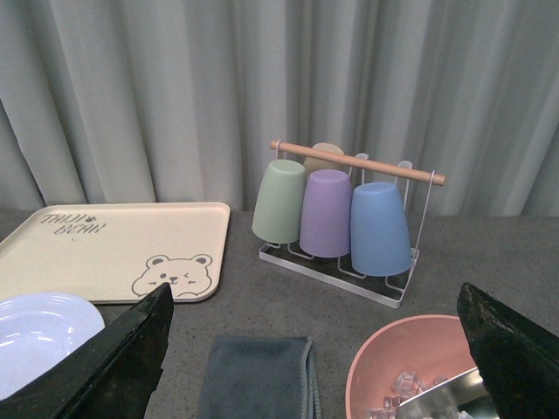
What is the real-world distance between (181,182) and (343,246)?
0.379 meters

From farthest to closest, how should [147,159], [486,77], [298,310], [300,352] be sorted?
[147,159] > [486,77] > [298,310] > [300,352]

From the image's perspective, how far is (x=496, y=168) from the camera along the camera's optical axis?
2.267 ft

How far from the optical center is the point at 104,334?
0.247 feet

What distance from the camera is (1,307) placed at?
0.436 meters

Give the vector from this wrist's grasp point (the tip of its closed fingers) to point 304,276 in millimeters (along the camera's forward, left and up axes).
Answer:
(439, -30, -74)

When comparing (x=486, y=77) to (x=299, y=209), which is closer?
(x=299, y=209)

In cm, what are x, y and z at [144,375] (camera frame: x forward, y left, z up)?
(8.2, 3.2, -3.9)

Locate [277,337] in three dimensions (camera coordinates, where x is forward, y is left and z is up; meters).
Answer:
(0.438, 0.003, -0.156)

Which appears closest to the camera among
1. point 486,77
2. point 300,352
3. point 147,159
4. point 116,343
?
point 116,343

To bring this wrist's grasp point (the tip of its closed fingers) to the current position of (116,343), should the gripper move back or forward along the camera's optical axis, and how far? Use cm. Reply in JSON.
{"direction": "back", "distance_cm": 2.7}

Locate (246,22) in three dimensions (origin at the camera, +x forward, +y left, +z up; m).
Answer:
(0.571, 0.055, 0.317)

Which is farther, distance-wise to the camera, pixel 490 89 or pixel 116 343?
pixel 490 89

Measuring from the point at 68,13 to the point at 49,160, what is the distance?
269 millimetres

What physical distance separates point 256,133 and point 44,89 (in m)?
0.379

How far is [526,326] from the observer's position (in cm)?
7.9

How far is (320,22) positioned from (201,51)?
0.205 metres

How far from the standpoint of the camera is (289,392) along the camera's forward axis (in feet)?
1.189

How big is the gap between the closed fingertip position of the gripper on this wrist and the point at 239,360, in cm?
33.7

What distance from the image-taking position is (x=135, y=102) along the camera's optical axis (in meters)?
0.632

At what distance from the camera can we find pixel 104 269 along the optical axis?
1.831ft

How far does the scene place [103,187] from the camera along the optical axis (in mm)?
693

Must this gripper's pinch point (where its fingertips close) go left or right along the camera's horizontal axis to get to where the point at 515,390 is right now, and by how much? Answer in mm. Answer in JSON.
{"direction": "right", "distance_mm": 46}

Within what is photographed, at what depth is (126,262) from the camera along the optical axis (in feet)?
1.876

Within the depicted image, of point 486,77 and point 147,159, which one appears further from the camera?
point 147,159

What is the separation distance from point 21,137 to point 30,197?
0.147 meters

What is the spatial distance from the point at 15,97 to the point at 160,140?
243mm
